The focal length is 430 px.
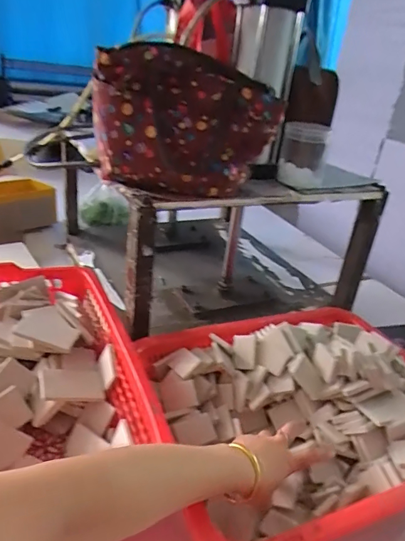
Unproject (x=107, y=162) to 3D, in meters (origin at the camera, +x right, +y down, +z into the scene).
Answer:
(-0.151, -0.171, 0.677)

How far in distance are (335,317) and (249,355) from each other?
0.197m

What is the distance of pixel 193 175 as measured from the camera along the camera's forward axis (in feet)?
2.062

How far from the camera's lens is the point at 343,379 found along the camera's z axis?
61.8cm

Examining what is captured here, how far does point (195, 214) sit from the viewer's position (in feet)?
4.233

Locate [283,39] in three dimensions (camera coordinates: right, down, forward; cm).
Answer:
(12.6, -35.9, 66.4)

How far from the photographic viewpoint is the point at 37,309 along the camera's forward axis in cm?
72.8

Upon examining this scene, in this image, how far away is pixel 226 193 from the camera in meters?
0.662

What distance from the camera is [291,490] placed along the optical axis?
53.9 cm

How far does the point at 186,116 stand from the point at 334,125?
717 millimetres

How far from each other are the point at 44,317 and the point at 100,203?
0.580 m

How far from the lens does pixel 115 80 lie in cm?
60.8

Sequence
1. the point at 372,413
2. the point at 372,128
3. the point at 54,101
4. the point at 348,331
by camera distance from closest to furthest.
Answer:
the point at 372,413 → the point at 348,331 → the point at 372,128 → the point at 54,101

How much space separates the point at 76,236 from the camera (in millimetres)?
1158

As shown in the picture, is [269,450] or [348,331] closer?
[269,450]

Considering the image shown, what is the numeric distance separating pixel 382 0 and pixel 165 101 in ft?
2.737

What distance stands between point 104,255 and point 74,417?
1.597 feet

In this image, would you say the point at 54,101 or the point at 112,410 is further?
the point at 54,101

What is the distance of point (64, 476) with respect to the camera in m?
0.302

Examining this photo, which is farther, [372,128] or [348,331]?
[372,128]

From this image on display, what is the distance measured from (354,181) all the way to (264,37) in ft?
1.054

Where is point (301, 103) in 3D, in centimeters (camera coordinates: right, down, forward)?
(17.3, -28.9, 74.0)

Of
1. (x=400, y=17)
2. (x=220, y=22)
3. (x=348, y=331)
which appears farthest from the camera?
(x=400, y=17)
